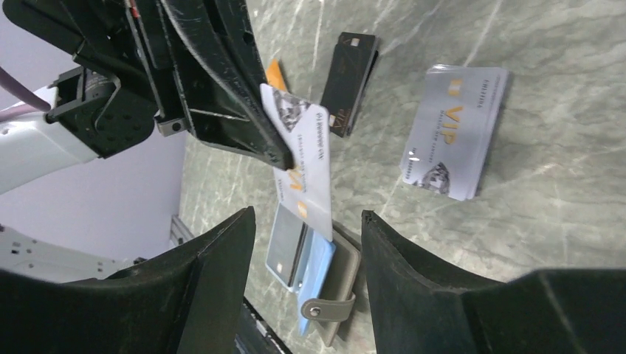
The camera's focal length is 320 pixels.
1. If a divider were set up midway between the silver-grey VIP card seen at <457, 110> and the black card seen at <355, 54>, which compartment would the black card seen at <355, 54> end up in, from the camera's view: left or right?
left
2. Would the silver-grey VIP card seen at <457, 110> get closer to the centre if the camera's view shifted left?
no
